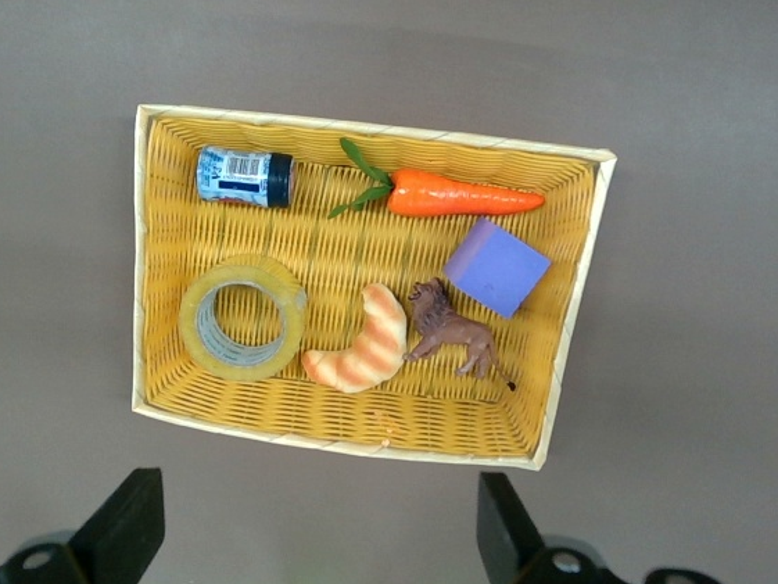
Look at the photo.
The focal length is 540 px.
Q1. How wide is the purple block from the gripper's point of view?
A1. about 7.3 cm

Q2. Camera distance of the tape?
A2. about 49.4 cm

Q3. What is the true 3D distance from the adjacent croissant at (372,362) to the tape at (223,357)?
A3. about 13.7 cm

